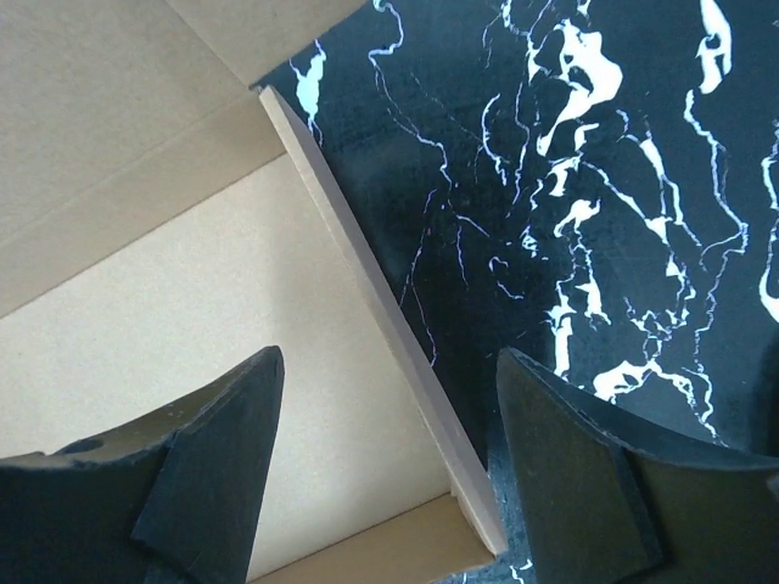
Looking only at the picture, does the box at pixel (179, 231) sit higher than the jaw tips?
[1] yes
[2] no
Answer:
1
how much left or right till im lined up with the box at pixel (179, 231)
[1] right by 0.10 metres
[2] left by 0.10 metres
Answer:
2
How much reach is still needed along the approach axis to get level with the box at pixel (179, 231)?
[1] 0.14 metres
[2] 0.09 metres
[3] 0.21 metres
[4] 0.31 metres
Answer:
2
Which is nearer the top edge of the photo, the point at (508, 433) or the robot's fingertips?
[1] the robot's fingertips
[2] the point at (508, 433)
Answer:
1
